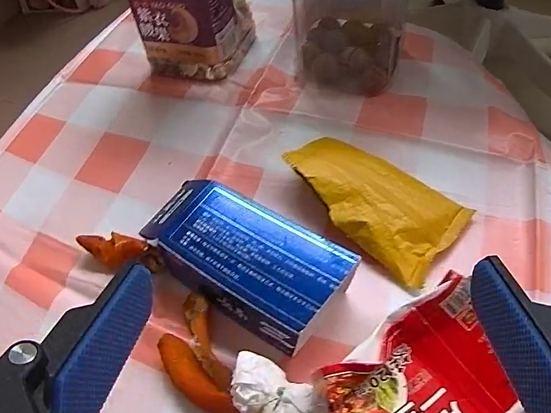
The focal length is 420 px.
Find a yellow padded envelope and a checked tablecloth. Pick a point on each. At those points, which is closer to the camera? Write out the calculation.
Yellow padded envelope: pixel (382, 211), depth ≈ 27.4 cm
Checked tablecloth: pixel (211, 135), depth ≈ 35.0 cm
Comparison: 27.4 < 35.0
Answer: yellow padded envelope
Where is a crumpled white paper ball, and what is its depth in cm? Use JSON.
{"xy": [276, 410], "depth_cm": 18.4}
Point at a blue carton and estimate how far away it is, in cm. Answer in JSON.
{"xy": [251, 258], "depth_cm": 23.3}
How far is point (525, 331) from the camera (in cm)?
7.7
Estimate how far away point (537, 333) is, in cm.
7.5
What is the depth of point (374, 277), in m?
0.264
